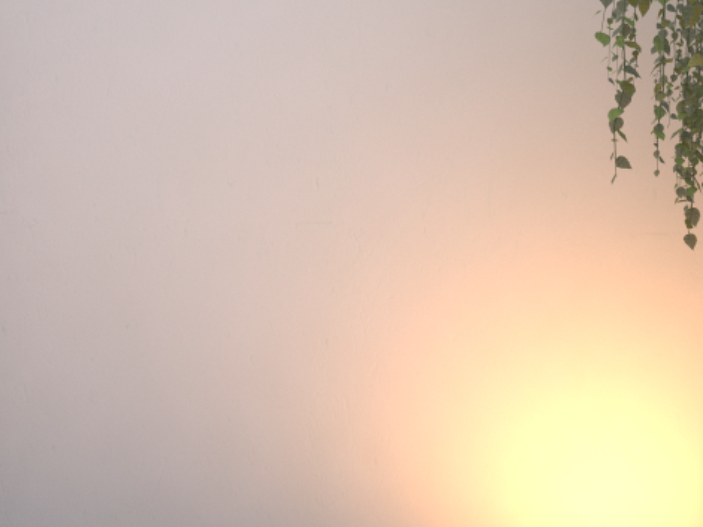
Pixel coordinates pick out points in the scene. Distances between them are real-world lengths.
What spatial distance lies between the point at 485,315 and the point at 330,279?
0.38 metres

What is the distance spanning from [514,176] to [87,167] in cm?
102

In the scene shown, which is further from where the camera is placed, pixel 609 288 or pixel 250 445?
pixel 250 445

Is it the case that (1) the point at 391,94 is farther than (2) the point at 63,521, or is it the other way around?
(2) the point at 63,521

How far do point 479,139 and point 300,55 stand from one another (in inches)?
18.3

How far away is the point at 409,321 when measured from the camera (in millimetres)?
2988

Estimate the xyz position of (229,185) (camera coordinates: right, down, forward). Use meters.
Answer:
(-0.28, -0.18, 3.11)

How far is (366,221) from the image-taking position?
301cm

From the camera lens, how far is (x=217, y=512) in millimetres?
3136

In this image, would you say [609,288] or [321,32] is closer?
[609,288]

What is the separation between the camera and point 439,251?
2964 millimetres

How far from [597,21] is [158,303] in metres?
1.22

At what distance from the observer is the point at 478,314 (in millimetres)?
2938

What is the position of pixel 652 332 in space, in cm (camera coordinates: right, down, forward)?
(68, 15, 281)

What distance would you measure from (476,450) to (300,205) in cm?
71

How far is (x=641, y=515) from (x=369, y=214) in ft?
3.14

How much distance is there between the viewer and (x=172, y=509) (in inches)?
125

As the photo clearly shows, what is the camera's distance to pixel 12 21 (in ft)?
10.7

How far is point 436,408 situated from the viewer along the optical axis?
2972 millimetres

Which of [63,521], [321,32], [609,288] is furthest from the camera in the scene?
[63,521]

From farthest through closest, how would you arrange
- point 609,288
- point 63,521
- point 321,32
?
point 63,521
point 321,32
point 609,288

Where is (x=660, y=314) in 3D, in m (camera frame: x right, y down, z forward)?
(0.70, 0.11, 2.81)

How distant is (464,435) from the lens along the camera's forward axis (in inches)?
116
